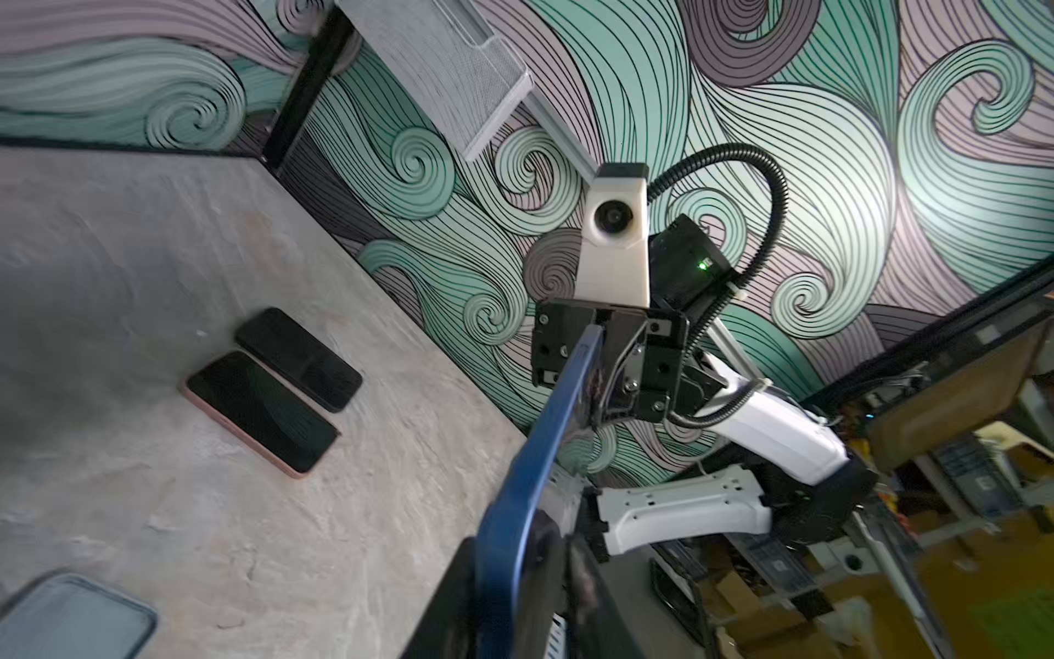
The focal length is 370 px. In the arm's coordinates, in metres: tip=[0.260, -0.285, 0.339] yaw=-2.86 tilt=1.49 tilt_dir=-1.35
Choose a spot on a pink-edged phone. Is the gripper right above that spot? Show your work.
Pink-edged phone: at (263, 411)
Where the gripper would land: below the image
Gap right in the image ≈ -0.083 m
Gap up in the image ≈ 0.248 m
Image right, in the arm's axes = (cos(yaw), sin(yaw)) = (cos(-2.86), sin(-2.86)) = (-0.961, -0.278)
Image up, in the arm's axes = (-sin(yaw), cos(yaw)) = (0.278, -0.961)
Move = gap right × image right + gap up × image up = -0.083 × (-0.961, -0.278) + 0.248 × (0.278, -0.961) = (0.149, -0.215) m
Goal = tip + move = (0.260, -0.285) + (0.149, -0.215) = (0.409, -0.500) m
Distance to move = √(0.149² + (-0.215)²) = 0.262 m
Lined up (within 0.02 m)? 0.262 ≥ 0.02, so no
